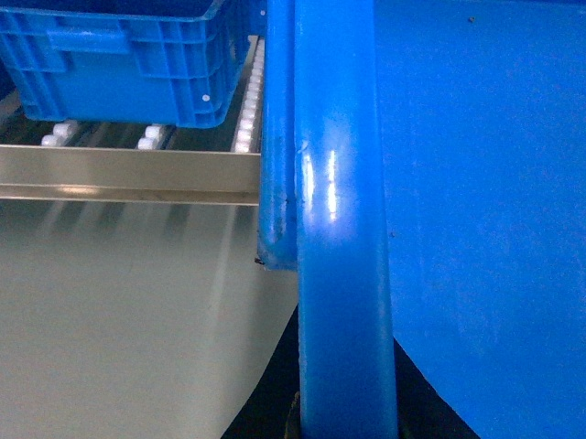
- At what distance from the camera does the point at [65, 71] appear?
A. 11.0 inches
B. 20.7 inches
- B. 20.7 inches
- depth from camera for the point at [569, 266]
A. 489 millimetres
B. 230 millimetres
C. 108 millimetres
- B. 230 millimetres
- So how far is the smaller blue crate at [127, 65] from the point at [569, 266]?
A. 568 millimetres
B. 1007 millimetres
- A. 568 millimetres
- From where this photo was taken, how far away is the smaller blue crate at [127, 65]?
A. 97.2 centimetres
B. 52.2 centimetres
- B. 52.2 centimetres
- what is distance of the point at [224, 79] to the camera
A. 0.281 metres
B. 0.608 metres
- B. 0.608 metres
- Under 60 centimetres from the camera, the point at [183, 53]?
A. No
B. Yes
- B. Yes
